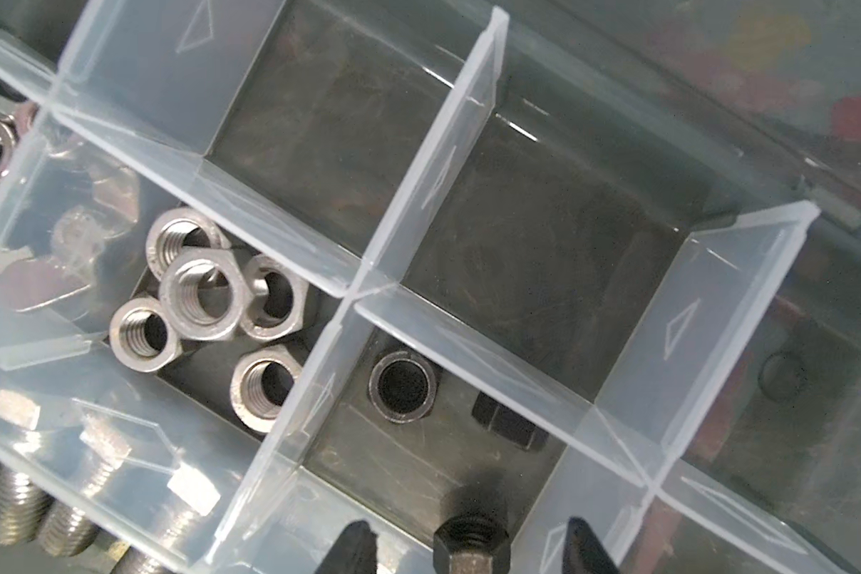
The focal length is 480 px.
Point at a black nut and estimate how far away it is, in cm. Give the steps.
Pixel: (473, 557)
Edge pixels: (432, 555), (510, 555)
Span in the image = 510 - 432 = 78 px
Actual span ≈ 2.3 cm
Depth = focal length * actual span / span in the image = 480 * 2.3 / 78 = 14.2 cm
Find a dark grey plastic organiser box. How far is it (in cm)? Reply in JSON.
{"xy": [748, 53], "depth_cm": 15.0}
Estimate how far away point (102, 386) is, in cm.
13.6
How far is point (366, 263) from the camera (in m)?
0.098
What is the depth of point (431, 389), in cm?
14.3
